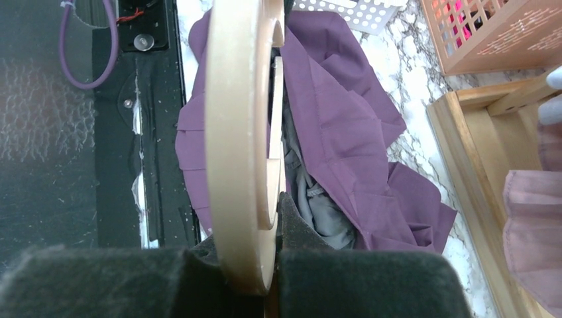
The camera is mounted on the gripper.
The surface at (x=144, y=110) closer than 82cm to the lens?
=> yep
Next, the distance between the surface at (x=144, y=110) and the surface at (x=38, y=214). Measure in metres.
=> 0.191m
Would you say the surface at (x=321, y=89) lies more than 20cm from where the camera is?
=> yep
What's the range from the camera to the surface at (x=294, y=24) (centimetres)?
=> 43.4cm
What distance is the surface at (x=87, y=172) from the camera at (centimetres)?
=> 38.8cm
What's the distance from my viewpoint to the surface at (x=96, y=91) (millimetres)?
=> 417mm
